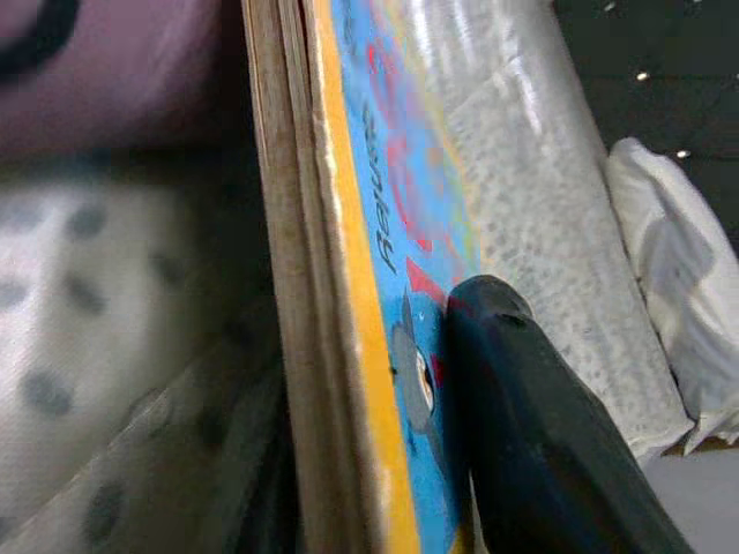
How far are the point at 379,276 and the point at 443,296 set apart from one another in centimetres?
4.0

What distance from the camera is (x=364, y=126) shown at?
3.07 inches

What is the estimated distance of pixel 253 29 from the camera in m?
0.070

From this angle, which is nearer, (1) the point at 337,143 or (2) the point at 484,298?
(1) the point at 337,143

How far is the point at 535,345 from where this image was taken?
0.072 m

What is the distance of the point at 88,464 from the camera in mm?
74

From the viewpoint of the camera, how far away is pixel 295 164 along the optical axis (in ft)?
0.209

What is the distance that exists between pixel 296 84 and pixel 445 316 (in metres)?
0.050

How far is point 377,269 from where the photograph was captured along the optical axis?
6.4 cm

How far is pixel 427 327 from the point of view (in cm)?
7.6

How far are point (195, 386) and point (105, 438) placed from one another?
0.055 ft

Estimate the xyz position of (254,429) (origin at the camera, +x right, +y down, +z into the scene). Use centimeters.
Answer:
(-1.8, 2.3, 6.9)

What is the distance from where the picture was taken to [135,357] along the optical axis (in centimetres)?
8.4

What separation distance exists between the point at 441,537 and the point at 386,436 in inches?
0.70

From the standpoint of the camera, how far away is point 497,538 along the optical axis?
67mm

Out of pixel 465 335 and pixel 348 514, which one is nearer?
pixel 348 514

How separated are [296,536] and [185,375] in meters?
0.040

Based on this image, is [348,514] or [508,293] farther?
[508,293]

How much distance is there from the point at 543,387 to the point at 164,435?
6.4cm

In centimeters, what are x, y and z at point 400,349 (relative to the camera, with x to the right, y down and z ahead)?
(0.4, 1.0, 6.3)

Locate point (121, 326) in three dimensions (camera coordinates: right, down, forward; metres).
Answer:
(-0.045, 0.009, 0.083)
